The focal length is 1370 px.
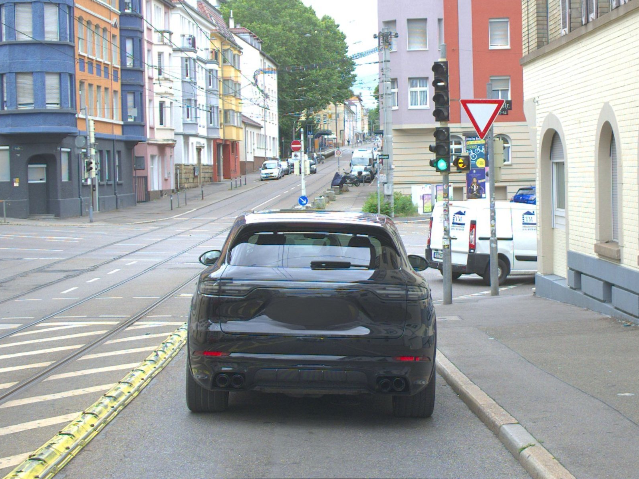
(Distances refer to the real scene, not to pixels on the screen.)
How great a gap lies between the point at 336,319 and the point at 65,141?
193 feet

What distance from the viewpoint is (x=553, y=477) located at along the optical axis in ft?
26.6

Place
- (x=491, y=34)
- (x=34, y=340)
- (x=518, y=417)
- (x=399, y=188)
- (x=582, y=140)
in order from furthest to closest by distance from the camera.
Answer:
(x=491, y=34) > (x=399, y=188) > (x=582, y=140) > (x=34, y=340) > (x=518, y=417)

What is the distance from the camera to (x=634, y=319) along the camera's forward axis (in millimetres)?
18569

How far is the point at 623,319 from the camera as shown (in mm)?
19189

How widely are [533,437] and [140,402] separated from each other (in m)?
3.65

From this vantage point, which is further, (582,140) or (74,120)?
(74,120)

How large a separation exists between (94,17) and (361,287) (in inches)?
2602

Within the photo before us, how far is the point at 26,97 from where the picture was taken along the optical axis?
216ft

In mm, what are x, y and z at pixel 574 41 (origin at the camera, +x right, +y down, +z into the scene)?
(4214, -3242, 22522)

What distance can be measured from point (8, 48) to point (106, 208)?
1250 centimetres

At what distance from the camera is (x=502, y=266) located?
27664 millimetres

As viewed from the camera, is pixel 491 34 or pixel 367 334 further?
pixel 491 34

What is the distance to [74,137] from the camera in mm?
67477

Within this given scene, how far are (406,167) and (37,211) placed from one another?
73.2ft

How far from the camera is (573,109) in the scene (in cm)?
2291

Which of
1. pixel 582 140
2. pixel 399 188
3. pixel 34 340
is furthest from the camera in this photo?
pixel 399 188

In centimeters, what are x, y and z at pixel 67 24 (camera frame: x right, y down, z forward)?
(-1218, -1032, 6626)

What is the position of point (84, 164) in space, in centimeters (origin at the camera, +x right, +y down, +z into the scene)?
(-1216, -385, 7078)

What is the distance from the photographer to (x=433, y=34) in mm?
78005

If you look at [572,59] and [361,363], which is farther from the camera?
[572,59]

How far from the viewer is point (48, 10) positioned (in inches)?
2582

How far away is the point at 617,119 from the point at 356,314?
1064 cm
